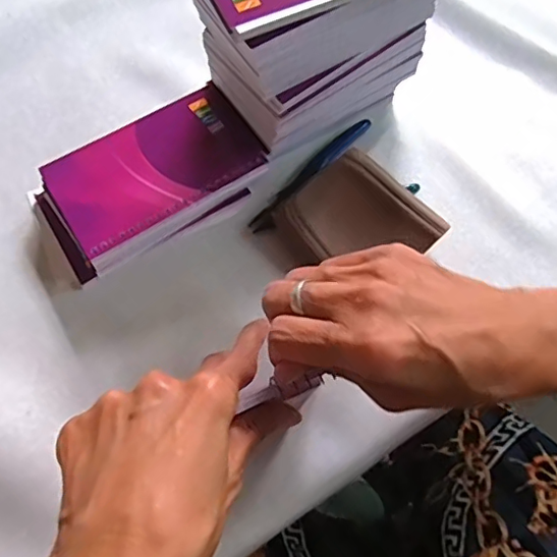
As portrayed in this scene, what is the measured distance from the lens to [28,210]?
40.3cm

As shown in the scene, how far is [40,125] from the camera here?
43.0 centimetres

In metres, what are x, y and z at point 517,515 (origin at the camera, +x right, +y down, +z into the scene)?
(0.190, 0.188, 0.459)

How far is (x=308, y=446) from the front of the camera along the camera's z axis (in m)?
0.342

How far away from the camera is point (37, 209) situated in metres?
0.401

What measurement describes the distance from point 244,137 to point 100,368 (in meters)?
0.177

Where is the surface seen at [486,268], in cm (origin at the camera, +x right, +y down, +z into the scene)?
(14.3, -0.7, 38.6)

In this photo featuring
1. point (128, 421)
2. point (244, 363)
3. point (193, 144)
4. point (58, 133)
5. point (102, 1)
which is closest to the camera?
point (128, 421)

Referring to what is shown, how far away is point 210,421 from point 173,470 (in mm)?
25

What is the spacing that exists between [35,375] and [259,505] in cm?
15.7

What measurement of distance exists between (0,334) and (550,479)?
0.442m

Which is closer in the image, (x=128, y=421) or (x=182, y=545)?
(x=182, y=545)

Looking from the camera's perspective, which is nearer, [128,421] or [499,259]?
[128,421]

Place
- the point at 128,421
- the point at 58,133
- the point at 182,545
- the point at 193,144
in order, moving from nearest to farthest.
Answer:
the point at 182,545 → the point at 128,421 → the point at 193,144 → the point at 58,133

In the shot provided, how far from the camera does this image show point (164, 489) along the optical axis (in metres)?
0.216

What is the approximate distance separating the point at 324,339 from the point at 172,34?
34.0cm

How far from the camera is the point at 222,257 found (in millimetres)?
388

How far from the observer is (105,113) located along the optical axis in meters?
0.435

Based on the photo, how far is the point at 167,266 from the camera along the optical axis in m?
0.379

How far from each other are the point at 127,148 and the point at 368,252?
197 millimetres

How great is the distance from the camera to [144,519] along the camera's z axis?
8.20 inches

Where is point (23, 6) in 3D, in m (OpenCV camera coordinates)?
(-0.214, -0.229, 0.470)

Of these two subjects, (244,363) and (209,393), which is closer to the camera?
(209,393)
